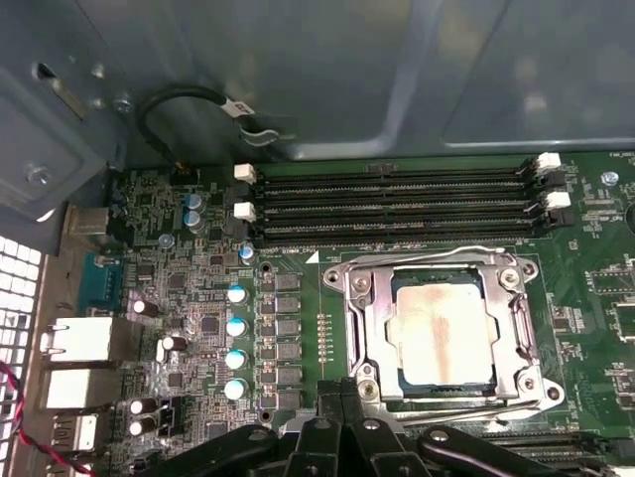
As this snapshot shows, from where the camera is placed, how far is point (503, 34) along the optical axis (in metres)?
0.133

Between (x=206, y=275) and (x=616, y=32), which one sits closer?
(x=616, y=32)

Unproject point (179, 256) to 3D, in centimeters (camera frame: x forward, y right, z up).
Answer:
(19.2, -6.7, -0.7)

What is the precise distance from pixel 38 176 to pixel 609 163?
0.853ft

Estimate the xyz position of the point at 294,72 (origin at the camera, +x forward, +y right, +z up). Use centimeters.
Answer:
(15.1, -0.8, 6.6)

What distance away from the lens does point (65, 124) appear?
0.131 meters

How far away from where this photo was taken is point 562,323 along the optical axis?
7.10 inches

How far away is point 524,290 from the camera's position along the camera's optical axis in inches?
7.13

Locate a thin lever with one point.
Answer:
(466,413)

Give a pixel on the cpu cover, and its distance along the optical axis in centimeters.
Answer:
(372, 319), 17.7 centimeters

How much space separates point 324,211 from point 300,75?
0.067m

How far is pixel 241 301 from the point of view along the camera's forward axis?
179 mm

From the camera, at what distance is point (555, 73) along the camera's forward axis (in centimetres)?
15.3

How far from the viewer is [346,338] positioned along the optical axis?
0.177 metres

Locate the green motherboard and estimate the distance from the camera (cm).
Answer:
(197, 298), 18.6 cm

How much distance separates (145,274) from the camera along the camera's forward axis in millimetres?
189

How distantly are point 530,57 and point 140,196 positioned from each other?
185 millimetres

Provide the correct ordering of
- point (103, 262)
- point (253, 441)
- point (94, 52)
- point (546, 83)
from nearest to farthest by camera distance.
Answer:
point (253, 441), point (94, 52), point (546, 83), point (103, 262)

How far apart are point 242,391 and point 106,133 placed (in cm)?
11.8

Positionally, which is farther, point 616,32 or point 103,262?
point 103,262
